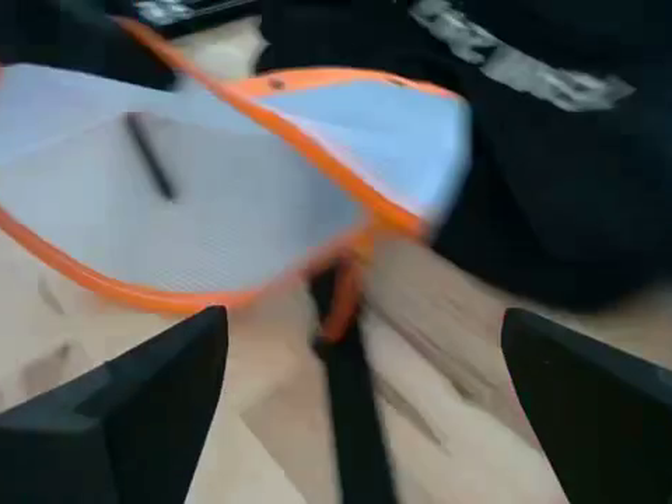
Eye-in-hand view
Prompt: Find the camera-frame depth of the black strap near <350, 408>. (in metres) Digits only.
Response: 0.225

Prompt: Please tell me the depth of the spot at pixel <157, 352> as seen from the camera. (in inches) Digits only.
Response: 3.0

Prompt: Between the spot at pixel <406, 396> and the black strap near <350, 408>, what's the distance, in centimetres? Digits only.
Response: 3.0

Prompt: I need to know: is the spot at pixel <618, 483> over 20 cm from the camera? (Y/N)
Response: N.

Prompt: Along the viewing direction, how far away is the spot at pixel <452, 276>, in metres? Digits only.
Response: 0.288

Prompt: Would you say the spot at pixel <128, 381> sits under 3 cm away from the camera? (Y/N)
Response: N.

